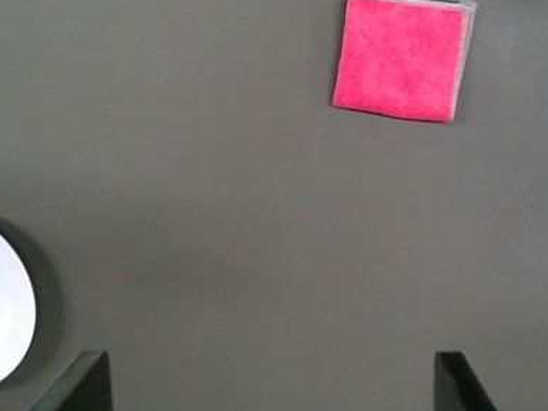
### Estimate depth: the point at (106, 229).
24.3 inches.

### Could you estimate how far the point at (407, 223) is from the camera?
22.5 inches.

### Distance of the point at (80, 106) from the lens?
23.3 inches.

### Depth to the point at (244, 371), please.
24.9 inches.

### How distant is the point at (193, 267) from the point at (540, 374)?
15.4 inches.

### Need depth of the point at (540, 374) from the camera.
23.2 inches.

### Give the depth of the point at (193, 267) relative to the camera.
24.2 inches.

### From the point at (80, 106), how far is the point at (33, 12)?
4.2 inches.

